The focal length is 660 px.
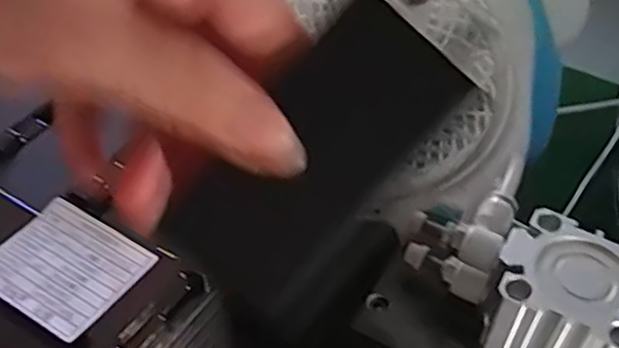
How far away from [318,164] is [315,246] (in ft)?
0.073

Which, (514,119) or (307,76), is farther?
(514,119)

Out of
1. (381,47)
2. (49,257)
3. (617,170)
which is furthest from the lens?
(617,170)

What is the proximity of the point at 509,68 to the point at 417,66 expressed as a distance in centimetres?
26.2

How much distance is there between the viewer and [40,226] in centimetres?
30.0

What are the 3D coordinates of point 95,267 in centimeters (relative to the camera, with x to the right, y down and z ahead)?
(-9.1, 4.0, 28.4)

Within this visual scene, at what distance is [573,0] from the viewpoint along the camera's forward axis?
15.22 inches

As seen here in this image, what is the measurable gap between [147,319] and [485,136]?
0.260 m

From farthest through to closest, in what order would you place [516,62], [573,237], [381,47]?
[516,62]
[573,237]
[381,47]

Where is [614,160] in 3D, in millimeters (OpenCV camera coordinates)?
(276, -12, 590)

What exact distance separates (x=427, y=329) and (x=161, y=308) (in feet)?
0.356

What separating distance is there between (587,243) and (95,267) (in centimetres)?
19.7

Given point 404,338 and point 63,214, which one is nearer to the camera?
point 404,338

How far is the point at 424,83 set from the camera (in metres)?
0.168

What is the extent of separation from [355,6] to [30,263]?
0.196 metres

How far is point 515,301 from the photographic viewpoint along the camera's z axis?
0.210 m

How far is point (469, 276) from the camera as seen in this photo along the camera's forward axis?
24.3cm

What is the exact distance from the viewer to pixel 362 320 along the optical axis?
24.7 cm

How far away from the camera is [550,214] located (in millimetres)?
235

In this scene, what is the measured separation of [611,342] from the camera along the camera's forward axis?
0.651 feet

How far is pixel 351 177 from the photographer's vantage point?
0.570 feet

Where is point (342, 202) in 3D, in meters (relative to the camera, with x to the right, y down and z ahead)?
(0.009, 0.008, 0.175)
